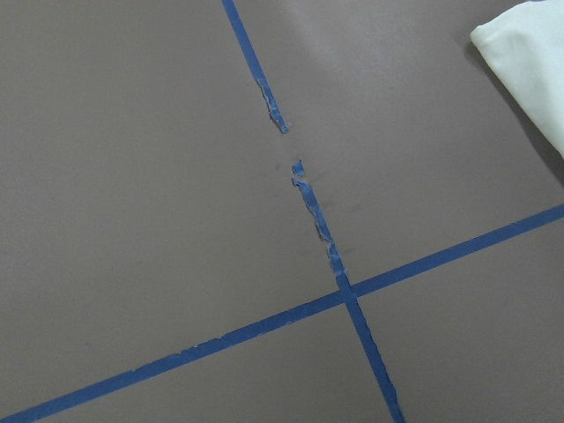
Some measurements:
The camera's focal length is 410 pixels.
Find which of the spot at (447,381) and the spot at (186,86) lies farther from the camera. Answer in JSON.

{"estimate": "spot at (186,86)"}

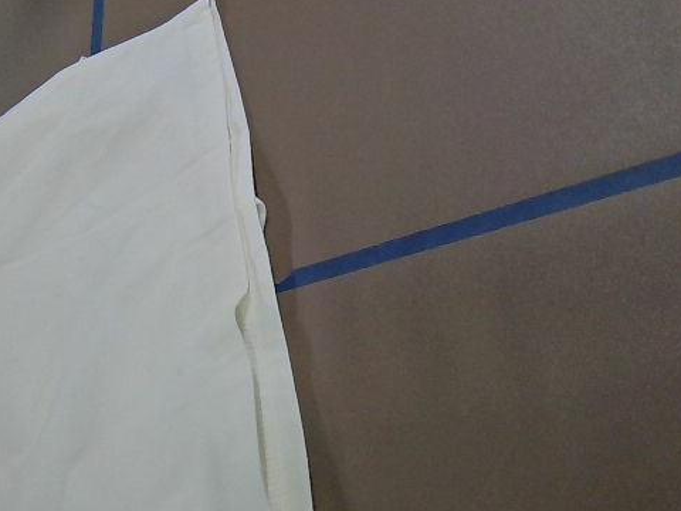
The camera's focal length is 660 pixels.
Find which of the spot at (180,46) and the spot at (10,490) lies farther from the camera. Answer in JSON.

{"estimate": "spot at (180,46)"}

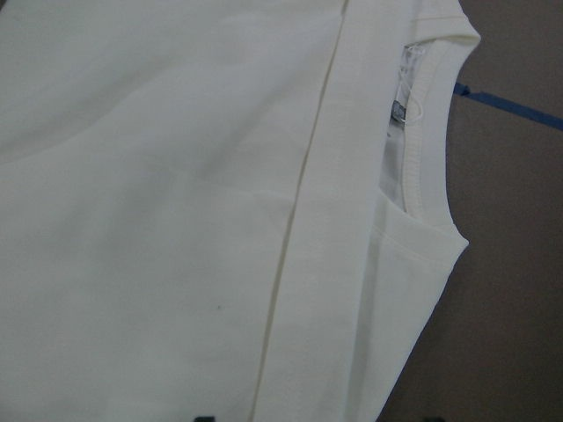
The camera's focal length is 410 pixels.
Find which of the spot at (113,60) and the spot at (435,380) lies farther from the camera. Answer in JSON.

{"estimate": "spot at (113,60)"}

